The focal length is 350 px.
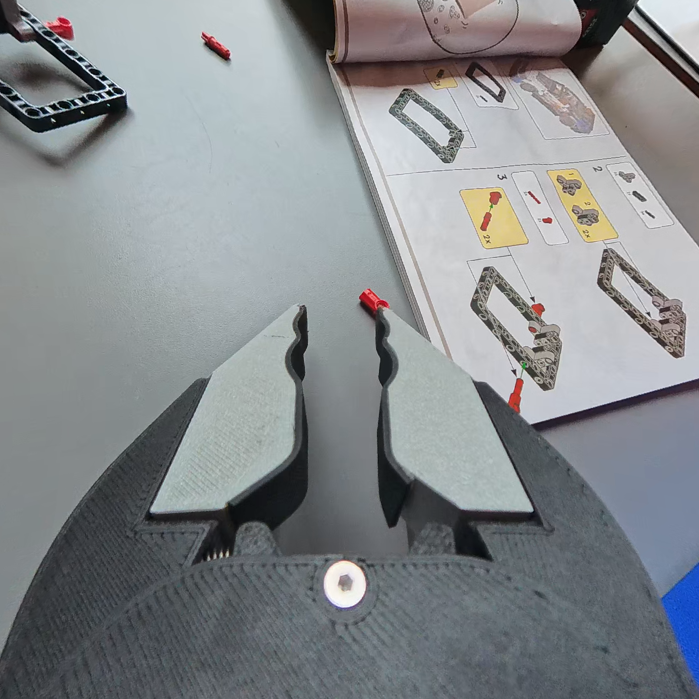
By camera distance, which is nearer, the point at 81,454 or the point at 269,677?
the point at 269,677

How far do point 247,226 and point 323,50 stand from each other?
16.5cm

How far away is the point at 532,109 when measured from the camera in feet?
0.82

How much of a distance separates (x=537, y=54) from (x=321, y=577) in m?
0.37

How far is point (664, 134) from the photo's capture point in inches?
10.73

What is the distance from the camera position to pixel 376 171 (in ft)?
0.68

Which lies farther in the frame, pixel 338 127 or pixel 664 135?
pixel 664 135

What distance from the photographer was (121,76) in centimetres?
20.9

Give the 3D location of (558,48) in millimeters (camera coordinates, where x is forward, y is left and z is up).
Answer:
(265, -158, 230)

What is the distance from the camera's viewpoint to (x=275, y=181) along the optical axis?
0.20m

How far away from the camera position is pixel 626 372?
18.4 cm

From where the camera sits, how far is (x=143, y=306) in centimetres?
16.2

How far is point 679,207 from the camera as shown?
0.24m

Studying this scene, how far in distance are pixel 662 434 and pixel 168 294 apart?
0.834 feet

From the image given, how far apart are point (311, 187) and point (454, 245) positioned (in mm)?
89

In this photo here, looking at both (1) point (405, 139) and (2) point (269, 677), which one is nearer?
(2) point (269, 677)

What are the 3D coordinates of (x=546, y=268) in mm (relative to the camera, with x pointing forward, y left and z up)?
(201, -112, 47)

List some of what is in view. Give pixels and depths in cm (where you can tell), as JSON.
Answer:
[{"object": "grey table", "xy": [152, 220], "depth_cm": 17.8}, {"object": "small red connector", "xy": [371, 299]}, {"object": "open instruction booklet", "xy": [558, 220], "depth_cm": 21.6}, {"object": "red pin", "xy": [215, 44], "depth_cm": 22.5}]
